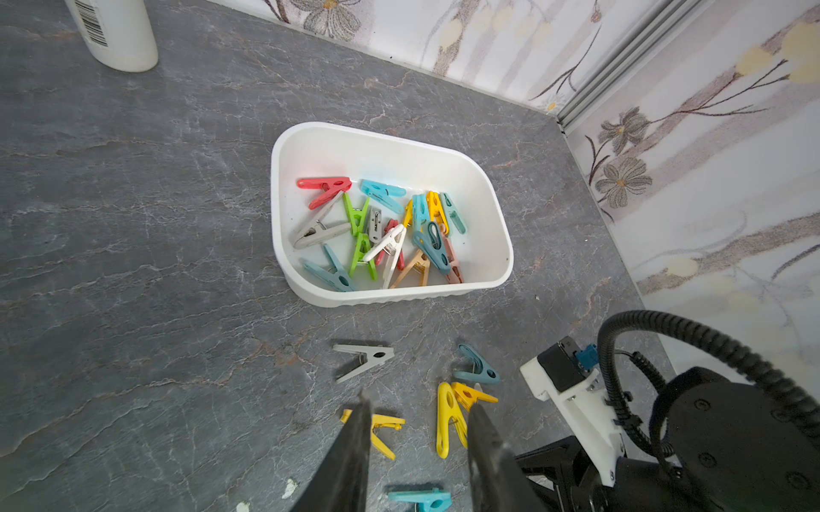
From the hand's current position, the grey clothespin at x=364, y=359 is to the left.
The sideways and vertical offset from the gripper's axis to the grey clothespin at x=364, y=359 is 0.05 meters to the left and 0.11 meters down.
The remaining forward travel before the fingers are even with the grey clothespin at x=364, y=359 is 0.13 meters.
